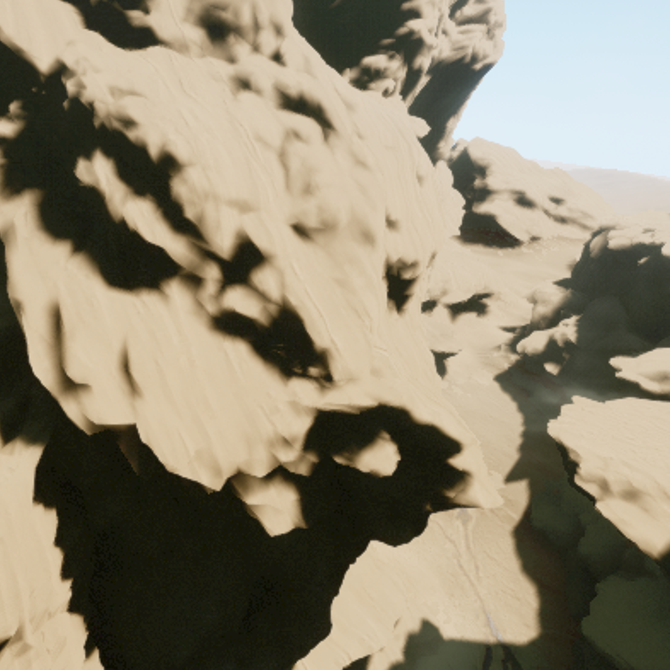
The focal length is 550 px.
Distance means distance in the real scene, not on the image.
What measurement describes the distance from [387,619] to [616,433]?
1977 centimetres

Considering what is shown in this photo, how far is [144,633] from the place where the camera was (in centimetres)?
2388

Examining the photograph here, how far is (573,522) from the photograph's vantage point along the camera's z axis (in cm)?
4785

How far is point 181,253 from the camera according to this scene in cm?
2569

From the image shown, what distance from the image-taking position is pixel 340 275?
27521 millimetres

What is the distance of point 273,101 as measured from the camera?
30.5 metres

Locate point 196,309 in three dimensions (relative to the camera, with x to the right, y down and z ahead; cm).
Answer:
(-641, -131, 2593)

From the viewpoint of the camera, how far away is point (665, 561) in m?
28.8

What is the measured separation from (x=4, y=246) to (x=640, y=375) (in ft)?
161

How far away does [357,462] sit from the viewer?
24.6 m

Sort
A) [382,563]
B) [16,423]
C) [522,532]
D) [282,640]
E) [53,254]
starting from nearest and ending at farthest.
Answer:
[16,423] → [53,254] → [282,640] → [382,563] → [522,532]

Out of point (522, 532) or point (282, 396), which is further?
point (522, 532)

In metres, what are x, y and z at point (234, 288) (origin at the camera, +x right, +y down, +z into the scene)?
(-4.76, -2.31, 26.32)

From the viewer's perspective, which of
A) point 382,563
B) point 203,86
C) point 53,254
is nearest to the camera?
point 53,254

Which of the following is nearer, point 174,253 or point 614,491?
point 174,253

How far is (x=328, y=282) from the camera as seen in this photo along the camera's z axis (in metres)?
27.3

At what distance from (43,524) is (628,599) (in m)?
37.0

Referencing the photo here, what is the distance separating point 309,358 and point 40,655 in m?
14.4

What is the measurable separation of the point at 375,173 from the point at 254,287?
968 cm

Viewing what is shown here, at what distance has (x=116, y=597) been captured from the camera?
24.0 metres

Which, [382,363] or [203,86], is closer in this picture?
[382,363]

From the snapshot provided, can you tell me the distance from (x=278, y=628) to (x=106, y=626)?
7.96m

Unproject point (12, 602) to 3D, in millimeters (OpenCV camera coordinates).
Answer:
(-10148, 8366, 18629)
